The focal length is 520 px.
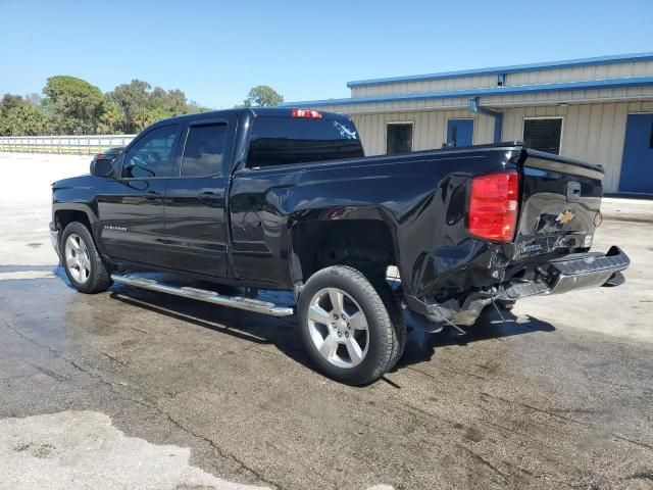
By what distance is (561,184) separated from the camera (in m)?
3.59

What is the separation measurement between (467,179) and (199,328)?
308cm

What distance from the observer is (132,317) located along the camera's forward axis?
211 inches

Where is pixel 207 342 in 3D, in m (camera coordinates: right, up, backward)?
(-1.06, -0.87, -4.63)

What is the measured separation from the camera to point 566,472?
2701mm

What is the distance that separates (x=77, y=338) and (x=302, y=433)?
2.70 m

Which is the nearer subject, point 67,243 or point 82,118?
point 67,243

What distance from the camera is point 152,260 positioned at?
530cm

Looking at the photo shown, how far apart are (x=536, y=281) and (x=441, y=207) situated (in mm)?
1036

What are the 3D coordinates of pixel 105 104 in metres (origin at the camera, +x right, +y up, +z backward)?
(-33.34, 21.17, -78.69)

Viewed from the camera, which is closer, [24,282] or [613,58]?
[24,282]

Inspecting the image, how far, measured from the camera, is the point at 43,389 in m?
3.70

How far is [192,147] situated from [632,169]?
15978 millimetres

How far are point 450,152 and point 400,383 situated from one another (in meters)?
1.70

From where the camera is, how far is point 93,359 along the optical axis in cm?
423

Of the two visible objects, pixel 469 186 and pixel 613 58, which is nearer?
pixel 469 186

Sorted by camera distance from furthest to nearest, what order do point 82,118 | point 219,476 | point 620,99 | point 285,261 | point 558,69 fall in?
1. point 82,118
2. point 558,69
3. point 620,99
4. point 285,261
5. point 219,476

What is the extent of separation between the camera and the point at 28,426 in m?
3.19

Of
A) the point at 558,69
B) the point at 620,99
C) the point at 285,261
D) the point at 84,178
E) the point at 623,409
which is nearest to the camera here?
the point at 623,409

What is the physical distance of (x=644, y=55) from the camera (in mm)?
16125

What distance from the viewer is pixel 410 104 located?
19.1 m

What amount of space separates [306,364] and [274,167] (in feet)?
5.15

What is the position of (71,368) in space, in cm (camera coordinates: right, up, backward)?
(-199, -96, -407)
